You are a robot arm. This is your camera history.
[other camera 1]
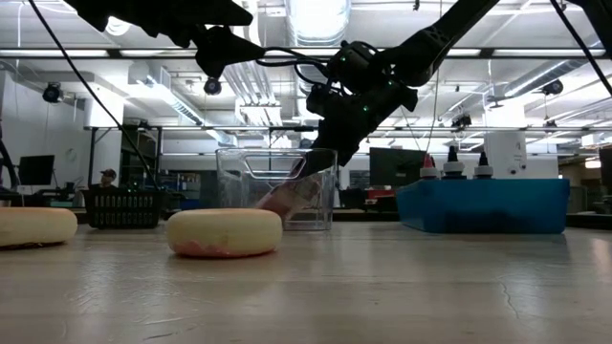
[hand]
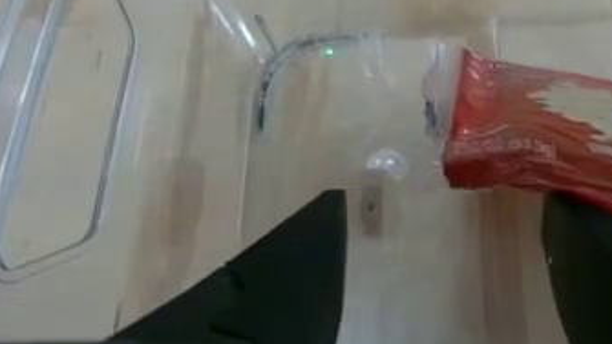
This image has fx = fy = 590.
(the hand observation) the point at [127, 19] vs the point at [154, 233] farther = point at [127, 19]
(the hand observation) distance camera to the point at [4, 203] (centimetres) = 23.4
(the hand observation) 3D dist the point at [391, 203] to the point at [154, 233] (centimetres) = 8.1
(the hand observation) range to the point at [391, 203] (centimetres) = 19.8
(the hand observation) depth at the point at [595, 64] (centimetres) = 19.9
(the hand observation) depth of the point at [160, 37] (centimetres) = 24.9
